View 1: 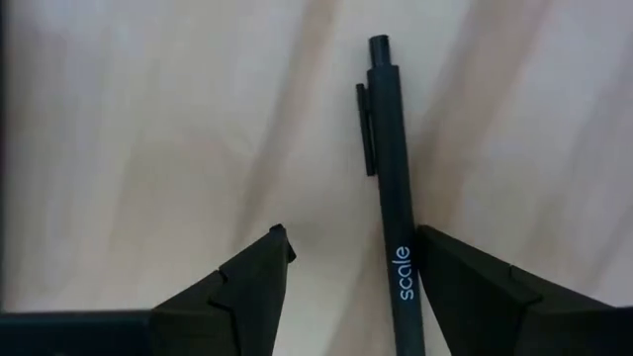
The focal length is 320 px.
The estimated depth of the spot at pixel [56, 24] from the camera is 106mm.
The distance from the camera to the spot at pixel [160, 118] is 107mm.
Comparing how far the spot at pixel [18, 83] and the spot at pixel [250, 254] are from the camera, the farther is the spot at pixel [18, 83].
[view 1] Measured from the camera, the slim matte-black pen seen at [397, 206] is 100mm away.
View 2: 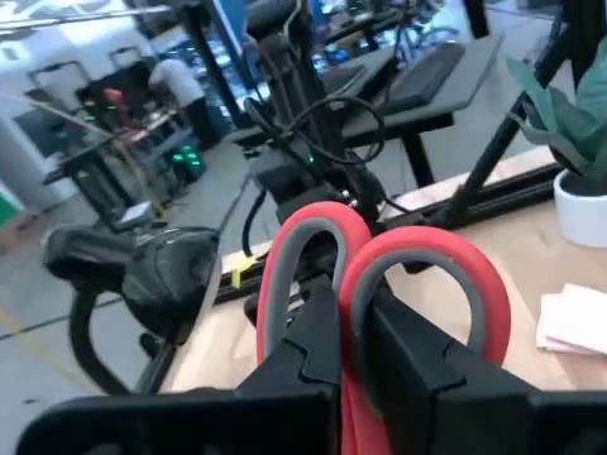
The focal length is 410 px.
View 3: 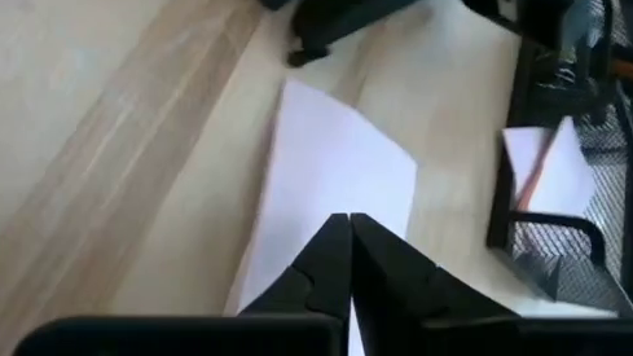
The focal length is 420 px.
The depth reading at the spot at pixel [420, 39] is 189mm.
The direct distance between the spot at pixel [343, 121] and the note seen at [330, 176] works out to 21mm.
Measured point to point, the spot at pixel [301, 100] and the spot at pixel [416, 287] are 82mm apart.
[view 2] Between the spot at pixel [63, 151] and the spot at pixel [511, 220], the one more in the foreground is the spot at pixel [511, 220].
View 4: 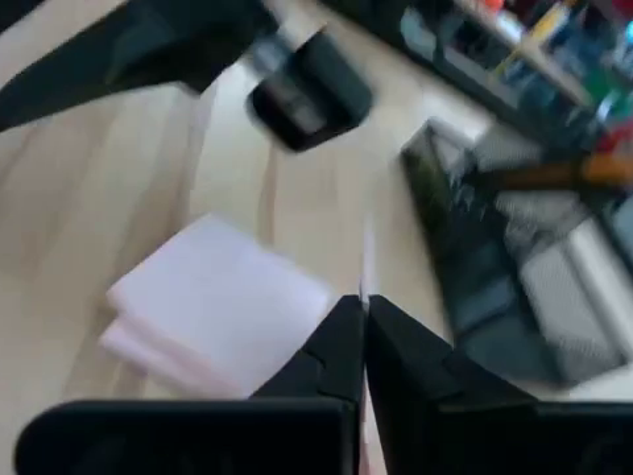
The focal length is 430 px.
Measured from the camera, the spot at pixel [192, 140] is 247mm away.
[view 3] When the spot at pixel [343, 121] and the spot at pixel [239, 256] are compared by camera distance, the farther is the spot at pixel [343, 121].
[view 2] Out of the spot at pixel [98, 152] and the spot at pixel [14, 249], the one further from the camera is the spot at pixel [14, 249].
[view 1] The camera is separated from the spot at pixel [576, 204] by 102mm.
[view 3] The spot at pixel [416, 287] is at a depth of 67mm.
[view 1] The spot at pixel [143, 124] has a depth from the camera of 108mm.
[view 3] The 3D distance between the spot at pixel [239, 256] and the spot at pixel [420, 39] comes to 131mm.
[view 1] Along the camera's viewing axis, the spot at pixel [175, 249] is 116mm out.
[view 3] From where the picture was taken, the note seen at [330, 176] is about 144mm away.
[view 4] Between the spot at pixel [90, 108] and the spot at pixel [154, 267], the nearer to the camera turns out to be the spot at pixel [154, 267].
